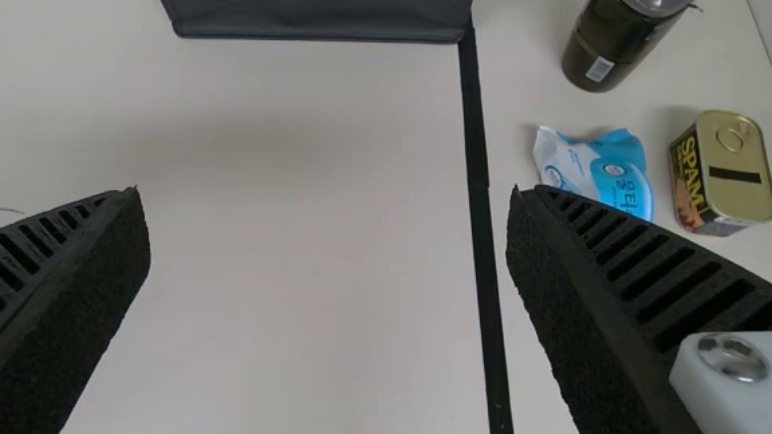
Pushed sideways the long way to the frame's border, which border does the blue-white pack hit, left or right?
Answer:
Left
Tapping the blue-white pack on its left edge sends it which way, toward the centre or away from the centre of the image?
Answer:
Away from the centre
